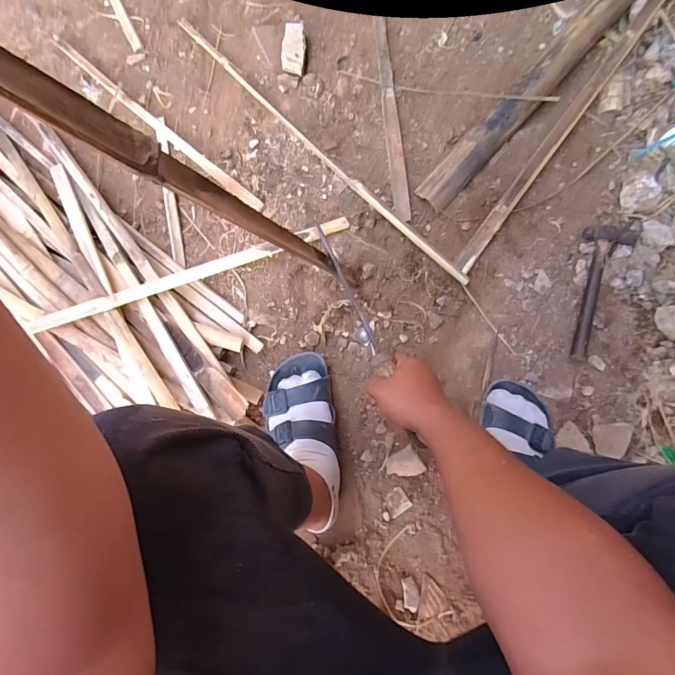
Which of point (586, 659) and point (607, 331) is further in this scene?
point (607, 331)

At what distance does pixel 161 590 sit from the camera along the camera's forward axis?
22.1 centimetres

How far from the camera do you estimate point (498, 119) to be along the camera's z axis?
67.6 cm

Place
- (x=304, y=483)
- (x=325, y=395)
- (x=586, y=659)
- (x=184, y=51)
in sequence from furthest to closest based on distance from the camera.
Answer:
(x=184, y=51), (x=325, y=395), (x=304, y=483), (x=586, y=659)

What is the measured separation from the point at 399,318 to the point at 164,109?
603mm

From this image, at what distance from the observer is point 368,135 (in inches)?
29.81

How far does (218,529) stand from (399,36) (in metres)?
0.901

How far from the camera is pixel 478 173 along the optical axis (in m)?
0.712

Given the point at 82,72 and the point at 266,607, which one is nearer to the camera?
the point at 266,607

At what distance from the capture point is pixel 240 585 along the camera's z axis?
0.838 feet

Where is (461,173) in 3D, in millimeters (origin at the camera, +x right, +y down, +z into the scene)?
(214, -282, 687)

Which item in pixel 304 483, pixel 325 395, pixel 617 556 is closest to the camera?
pixel 617 556

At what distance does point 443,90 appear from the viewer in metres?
0.758

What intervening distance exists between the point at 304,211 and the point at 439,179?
242mm

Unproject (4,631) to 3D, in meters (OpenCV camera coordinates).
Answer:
(-0.111, 0.098, 0.133)

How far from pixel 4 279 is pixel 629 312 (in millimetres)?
1046

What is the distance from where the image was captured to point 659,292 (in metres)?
0.652

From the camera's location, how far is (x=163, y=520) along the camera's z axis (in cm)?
23.1

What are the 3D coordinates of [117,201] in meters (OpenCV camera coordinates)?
(-0.412, -0.255, 0.751)

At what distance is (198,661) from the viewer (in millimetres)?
232

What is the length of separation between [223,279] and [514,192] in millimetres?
528

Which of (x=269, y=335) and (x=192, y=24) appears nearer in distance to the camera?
(x=269, y=335)

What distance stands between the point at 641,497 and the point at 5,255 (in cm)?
90.7
